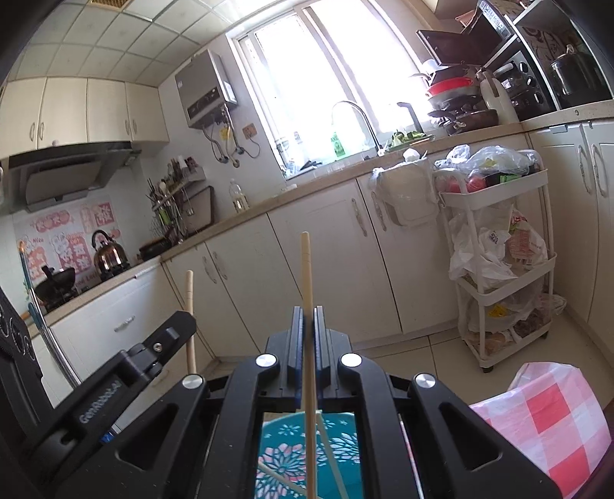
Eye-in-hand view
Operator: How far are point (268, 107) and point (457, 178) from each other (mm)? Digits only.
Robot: 1370
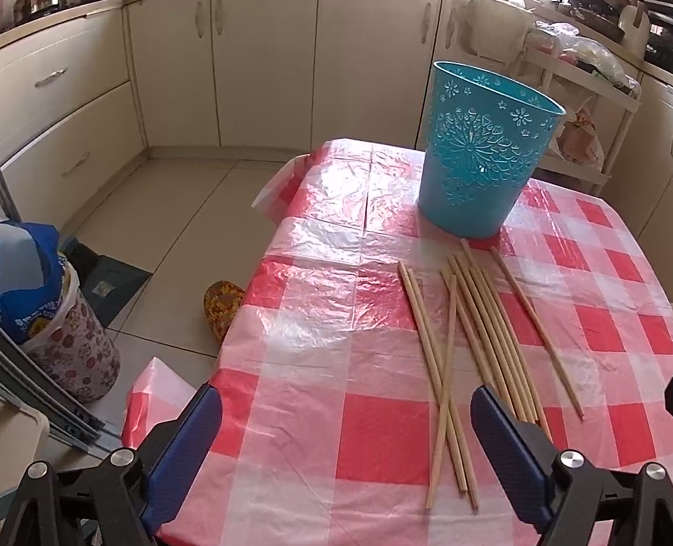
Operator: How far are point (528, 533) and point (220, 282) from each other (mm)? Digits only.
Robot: 724
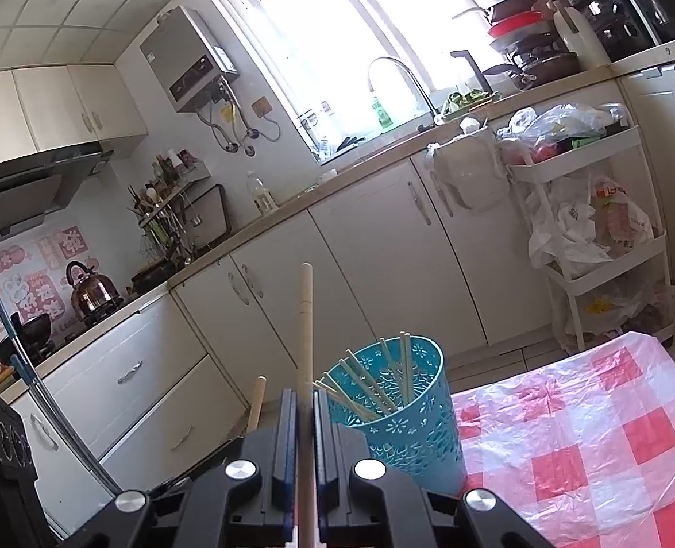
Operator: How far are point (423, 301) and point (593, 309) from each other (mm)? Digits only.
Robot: 555
